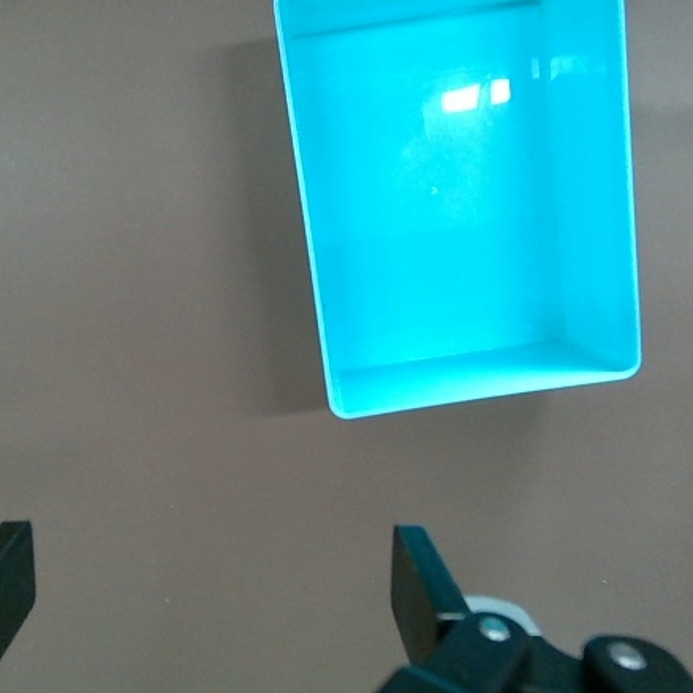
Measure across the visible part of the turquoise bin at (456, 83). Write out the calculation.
Actual span ≈ 25.3 cm
Opposite edges: (302, 197), (631, 152)
Apparent span = √((631 − 302)² + (197 − 152)²) = 332 px
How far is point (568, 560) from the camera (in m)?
0.60
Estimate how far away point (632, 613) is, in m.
0.61
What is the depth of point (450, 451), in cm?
58.3
